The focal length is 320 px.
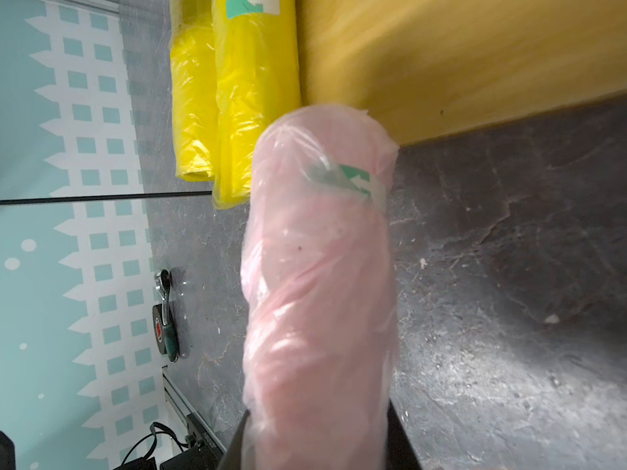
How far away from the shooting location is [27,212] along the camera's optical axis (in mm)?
583

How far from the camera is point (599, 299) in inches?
3.95

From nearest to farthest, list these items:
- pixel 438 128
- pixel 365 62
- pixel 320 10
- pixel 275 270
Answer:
1. pixel 275 270
2. pixel 438 128
3. pixel 365 62
4. pixel 320 10

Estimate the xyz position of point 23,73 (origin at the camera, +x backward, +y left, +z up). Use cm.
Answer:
(-59.3, 53.3, 27.5)

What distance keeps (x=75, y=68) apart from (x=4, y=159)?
0.211 meters

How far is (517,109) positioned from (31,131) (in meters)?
0.776

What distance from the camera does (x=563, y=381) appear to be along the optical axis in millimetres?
110

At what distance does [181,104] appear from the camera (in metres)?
0.215

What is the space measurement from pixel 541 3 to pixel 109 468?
2.890 feet

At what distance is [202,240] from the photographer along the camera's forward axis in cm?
39.8

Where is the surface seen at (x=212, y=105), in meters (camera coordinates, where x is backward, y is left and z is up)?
(-0.206, 0.064, 0.077)

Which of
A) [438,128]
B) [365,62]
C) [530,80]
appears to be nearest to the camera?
[530,80]

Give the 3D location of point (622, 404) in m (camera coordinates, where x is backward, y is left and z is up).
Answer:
(-0.099, -0.097, -0.050)

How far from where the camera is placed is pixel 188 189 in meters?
0.418

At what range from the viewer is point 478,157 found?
125 millimetres

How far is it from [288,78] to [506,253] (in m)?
0.129

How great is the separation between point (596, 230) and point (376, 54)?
0.359 ft

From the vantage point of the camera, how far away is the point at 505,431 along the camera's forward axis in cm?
12.8

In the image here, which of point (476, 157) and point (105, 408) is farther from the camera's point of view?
point (105, 408)

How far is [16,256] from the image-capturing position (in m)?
0.571

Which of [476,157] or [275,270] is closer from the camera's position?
[275,270]

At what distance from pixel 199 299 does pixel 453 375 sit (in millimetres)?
367
